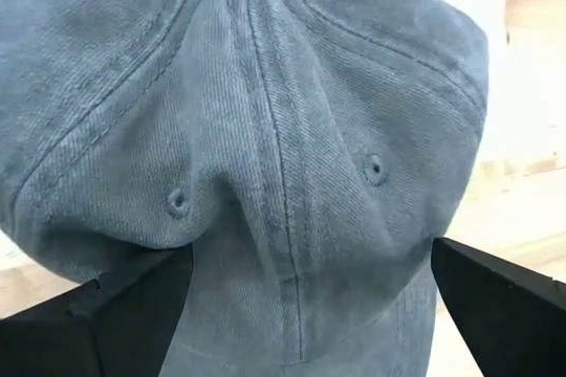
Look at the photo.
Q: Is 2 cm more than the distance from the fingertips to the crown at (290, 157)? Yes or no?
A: No
